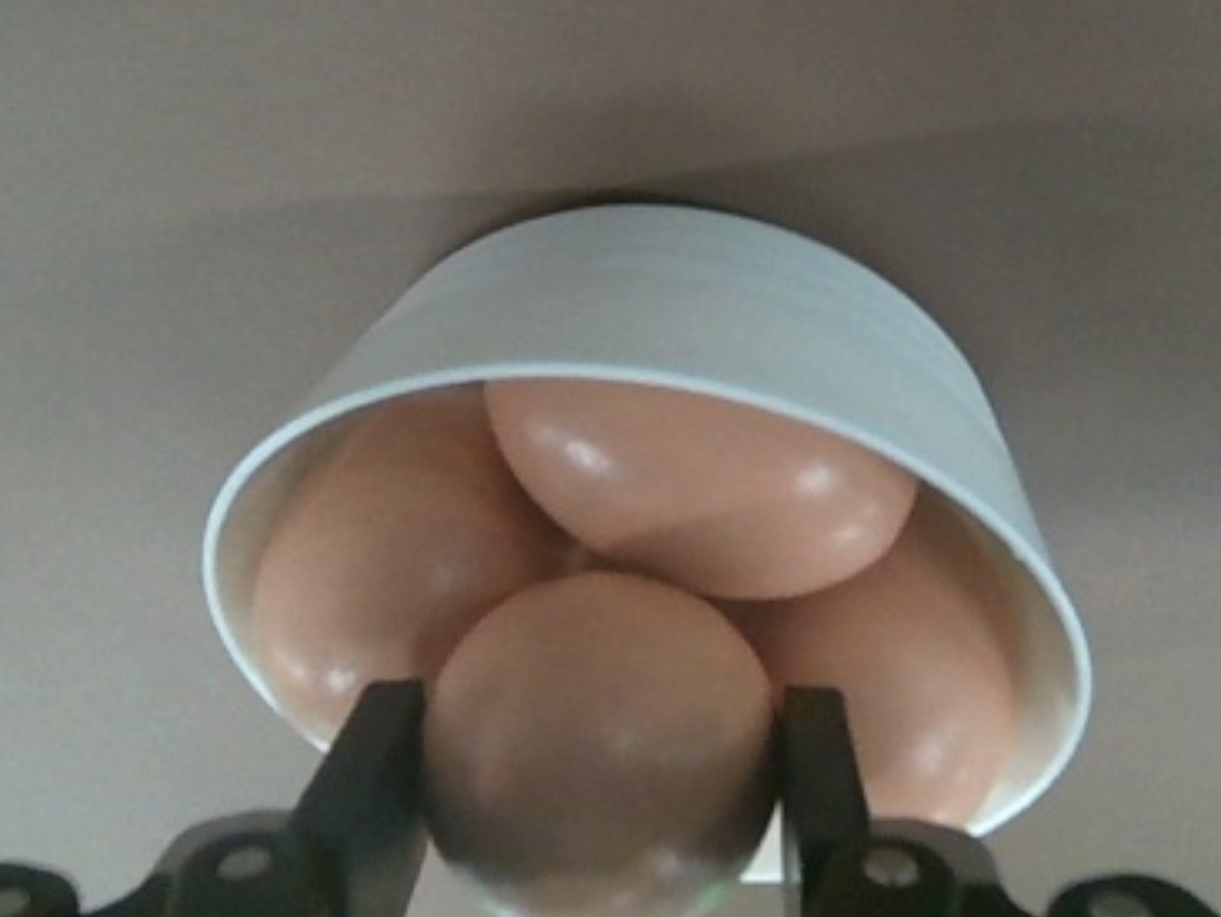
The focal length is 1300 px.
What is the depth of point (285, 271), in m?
0.20
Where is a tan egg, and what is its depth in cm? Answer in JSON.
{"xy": [728, 501], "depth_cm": 15.2}
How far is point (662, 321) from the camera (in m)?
0.14
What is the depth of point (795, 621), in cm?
17.4
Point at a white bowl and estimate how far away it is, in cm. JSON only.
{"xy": [662, 295], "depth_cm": 14.9}
